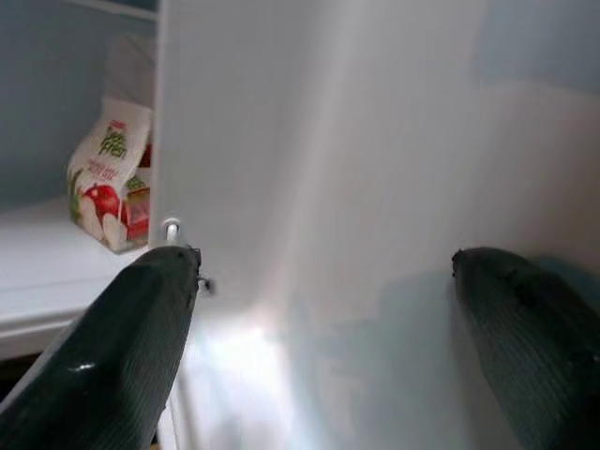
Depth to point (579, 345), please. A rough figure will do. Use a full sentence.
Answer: The distance from the camera to point (579, 345) is 0.06 meters.
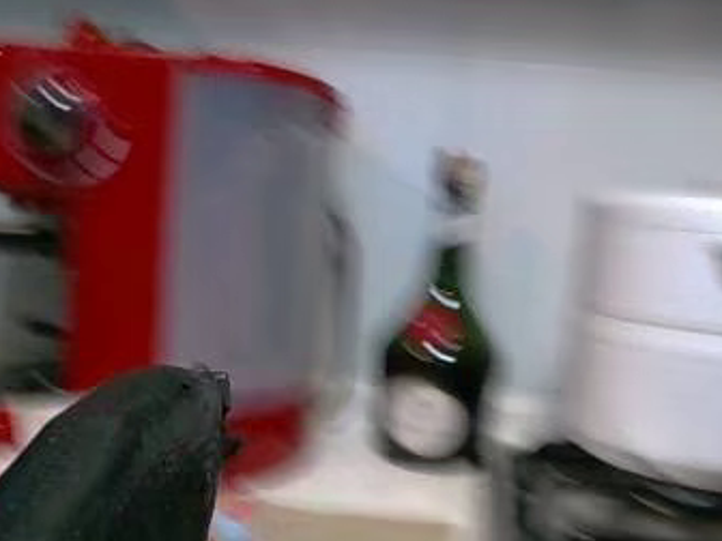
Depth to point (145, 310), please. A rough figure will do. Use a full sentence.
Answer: The distance from the camera to point (145, 310) is 0.56 meters.
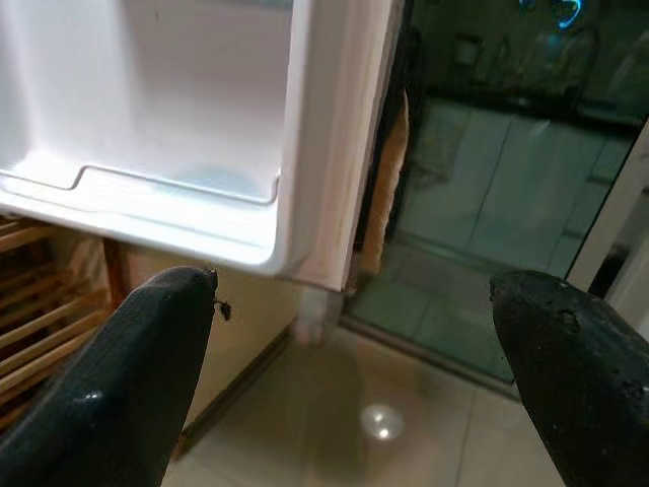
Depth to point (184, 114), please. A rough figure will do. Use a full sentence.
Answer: The distance from the camera to point (184, 114) is 0.37 meters.
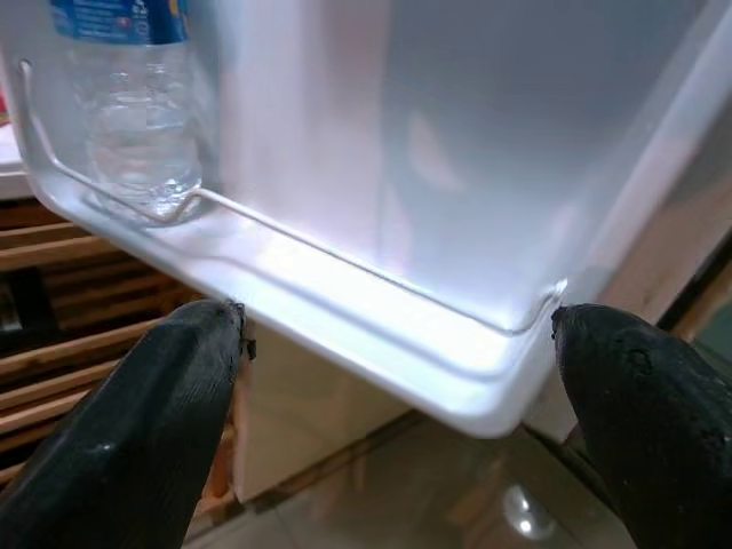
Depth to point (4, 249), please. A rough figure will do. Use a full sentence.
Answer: The distance from the camera to point (4, 249) is 0.38 meters.
